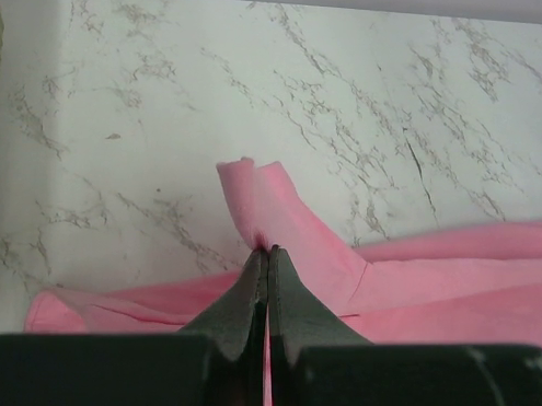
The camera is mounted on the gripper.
In terms of distance from the camera, does the spot at pixel [256, 215] exceed the spot at pixel [90, 97]?
No
camera to the spot at pixel [29, 291] distance pls
I need it in millimetres.
300 mm
Quick one: the spot at pixel [237, 83] or the spot at pixel [57, 175], which is farther out from the camera?
The spot at pixel [237, 83]
Could you check if the spot at pixel [211, 192] is closer to the camera than 700 mm?
Yes
Does the spot at pixel [97, 139] fall at a range of less than 200 mm from the camera?
No
